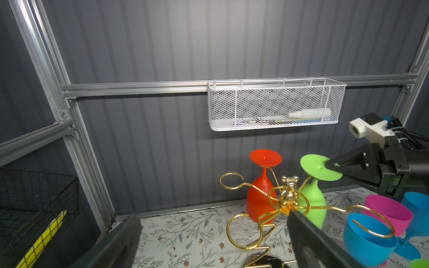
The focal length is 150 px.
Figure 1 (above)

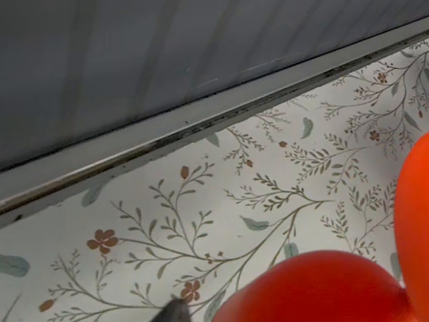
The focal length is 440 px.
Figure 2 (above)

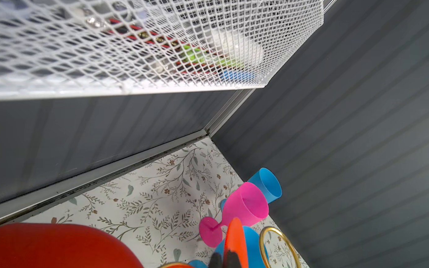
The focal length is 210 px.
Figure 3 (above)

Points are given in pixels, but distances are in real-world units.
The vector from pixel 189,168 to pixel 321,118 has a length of 44.6 cm.
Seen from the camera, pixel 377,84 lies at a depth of 57.3 cm.
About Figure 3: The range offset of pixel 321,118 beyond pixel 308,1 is 46.5 cm.
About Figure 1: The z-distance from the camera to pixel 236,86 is 48.3 cm.
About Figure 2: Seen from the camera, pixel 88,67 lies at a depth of 35.1 cm.
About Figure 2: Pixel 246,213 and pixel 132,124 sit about 13.5 cm from each other.
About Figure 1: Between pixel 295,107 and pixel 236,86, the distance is 18.5 cm.
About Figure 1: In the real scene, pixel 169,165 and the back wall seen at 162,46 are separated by 38.2 cm, point to point.
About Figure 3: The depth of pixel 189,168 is 62.4 cm.
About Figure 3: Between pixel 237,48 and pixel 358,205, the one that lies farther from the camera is pixel 358,205.
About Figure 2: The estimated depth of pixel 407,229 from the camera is 10.6 cm.
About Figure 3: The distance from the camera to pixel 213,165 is 71.1 cm.
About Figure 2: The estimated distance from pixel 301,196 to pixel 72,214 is 19.5 cm.
